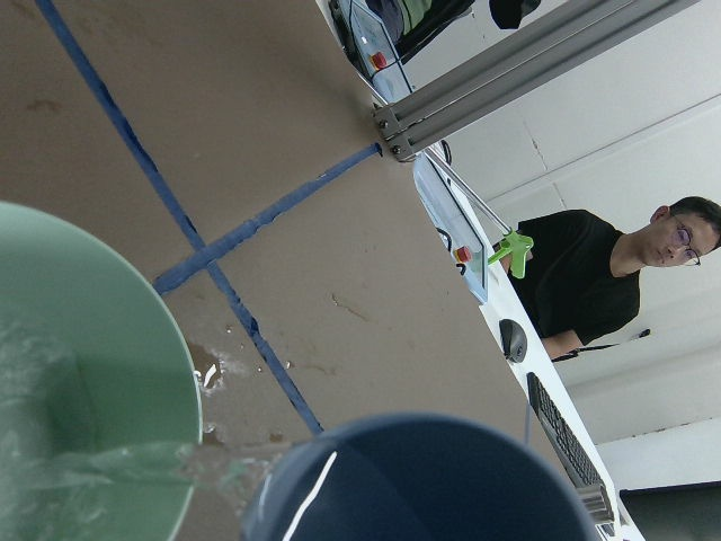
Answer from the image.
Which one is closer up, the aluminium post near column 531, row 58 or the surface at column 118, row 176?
surface at column 118, row 176
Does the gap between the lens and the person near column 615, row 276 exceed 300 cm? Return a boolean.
false
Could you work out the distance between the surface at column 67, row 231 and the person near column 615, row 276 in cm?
179.5
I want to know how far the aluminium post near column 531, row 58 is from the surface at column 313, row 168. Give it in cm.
26.8
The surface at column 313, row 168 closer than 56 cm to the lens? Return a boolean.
true
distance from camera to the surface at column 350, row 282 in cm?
41.5
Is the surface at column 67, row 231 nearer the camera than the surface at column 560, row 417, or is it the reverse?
surface at column 67, row 231
